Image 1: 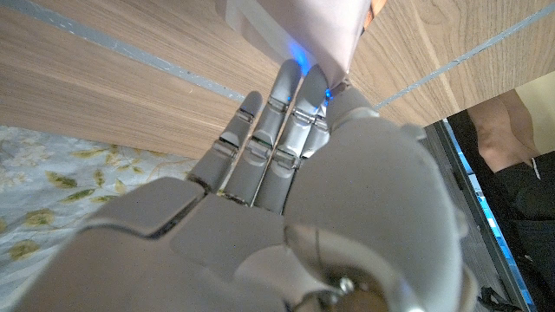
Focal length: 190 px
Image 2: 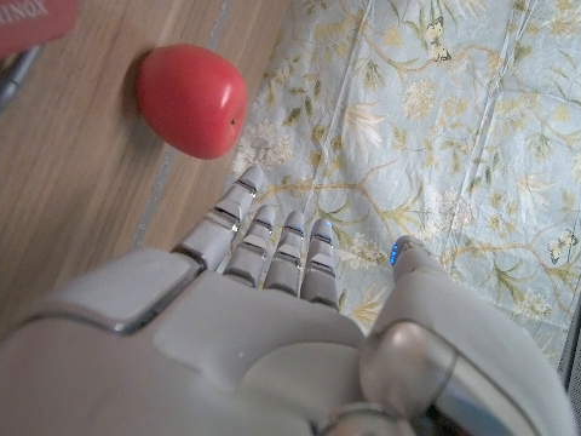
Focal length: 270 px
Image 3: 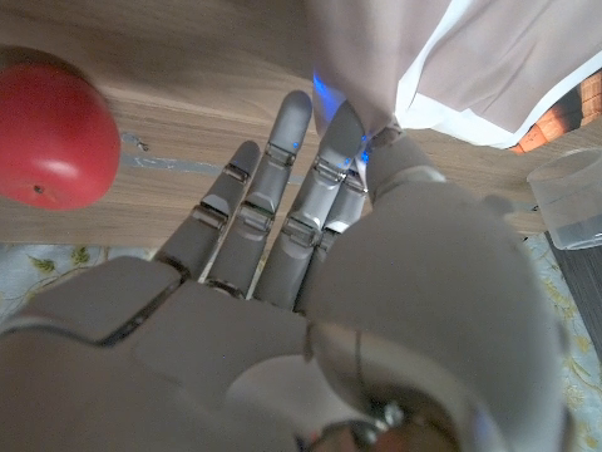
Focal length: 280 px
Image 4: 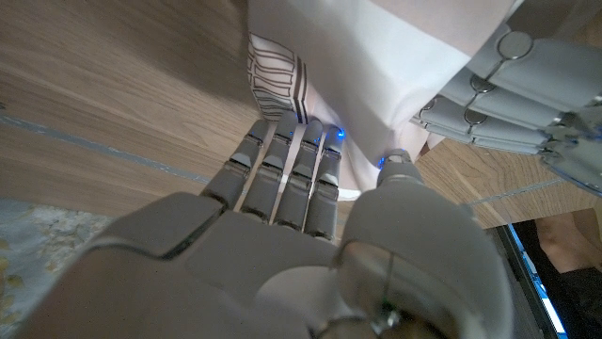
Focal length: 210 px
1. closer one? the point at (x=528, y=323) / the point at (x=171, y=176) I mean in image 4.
the point at (x=171, y=176)
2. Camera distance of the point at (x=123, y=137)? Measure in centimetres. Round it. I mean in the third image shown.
23 cm
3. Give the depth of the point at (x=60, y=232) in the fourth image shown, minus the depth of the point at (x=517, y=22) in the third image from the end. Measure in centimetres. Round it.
-21 cm
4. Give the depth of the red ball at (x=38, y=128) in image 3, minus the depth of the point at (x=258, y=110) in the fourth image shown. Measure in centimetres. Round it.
-6 cm
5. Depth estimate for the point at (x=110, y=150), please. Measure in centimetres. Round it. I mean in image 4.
25 cm
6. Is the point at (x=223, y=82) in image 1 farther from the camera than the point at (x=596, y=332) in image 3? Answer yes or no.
no
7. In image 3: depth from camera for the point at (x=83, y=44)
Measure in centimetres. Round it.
16 cm
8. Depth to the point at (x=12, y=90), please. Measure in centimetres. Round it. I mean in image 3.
14 cm
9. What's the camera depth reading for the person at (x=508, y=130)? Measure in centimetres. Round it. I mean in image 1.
88 cm
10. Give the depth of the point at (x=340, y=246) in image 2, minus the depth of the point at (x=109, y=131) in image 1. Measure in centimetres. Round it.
19 cm
